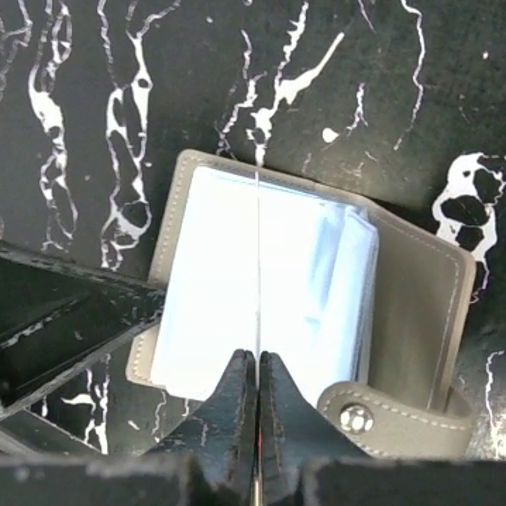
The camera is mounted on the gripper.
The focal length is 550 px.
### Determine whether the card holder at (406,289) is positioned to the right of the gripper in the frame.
Yep

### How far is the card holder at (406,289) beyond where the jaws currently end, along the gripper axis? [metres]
0.054 m

